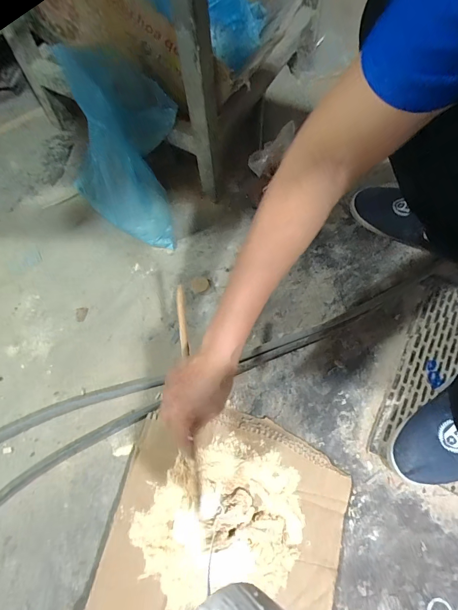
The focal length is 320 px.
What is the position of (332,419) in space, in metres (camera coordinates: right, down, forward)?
(0.152, 0.168, 0.470)

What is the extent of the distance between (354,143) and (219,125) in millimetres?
316

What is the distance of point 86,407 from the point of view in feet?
1.57

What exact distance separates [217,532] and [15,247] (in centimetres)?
55.3

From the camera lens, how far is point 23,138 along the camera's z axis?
0.62 metres

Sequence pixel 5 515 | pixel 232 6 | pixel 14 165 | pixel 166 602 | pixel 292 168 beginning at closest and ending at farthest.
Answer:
pixel 292 168, pixel 166 602, pixel 5 515, pixel 232 6, pixel 14 165

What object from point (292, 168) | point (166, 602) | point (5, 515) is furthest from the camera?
point (5, 515)

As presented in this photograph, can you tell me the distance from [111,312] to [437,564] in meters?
0.57

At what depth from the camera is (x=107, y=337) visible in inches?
20.30

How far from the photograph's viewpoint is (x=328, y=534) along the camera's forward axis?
1.375ft

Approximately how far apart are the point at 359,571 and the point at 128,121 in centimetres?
67.6

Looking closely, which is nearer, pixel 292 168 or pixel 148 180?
pixel 292 168

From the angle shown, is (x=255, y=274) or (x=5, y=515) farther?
(x=5, y=515)

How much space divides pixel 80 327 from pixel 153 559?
34.0cm

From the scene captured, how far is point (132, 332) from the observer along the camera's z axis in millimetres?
519

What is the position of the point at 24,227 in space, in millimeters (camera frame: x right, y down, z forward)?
(-369, -140, 578)

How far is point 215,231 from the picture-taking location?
1.896 ft

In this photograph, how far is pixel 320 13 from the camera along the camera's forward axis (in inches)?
24.34

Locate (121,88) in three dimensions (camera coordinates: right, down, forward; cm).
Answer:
(-15.8, -31.8, 47.0)

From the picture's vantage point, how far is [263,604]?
20.2 cm

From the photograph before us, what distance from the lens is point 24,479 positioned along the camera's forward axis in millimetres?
451

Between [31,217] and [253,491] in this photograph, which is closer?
[253,491]

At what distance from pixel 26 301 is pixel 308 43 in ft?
2.41
